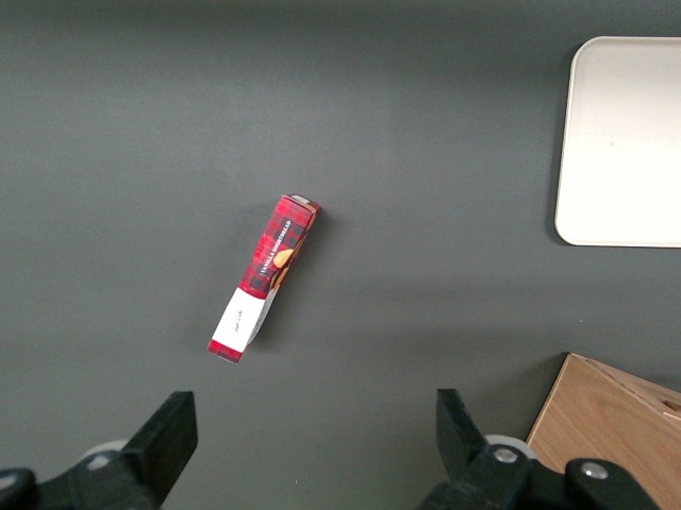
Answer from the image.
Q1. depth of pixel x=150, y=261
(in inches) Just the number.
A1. 22.0

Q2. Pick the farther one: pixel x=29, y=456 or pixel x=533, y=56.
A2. pixel x=29, y=456

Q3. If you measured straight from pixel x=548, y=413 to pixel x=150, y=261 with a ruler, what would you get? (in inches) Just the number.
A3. 23.2

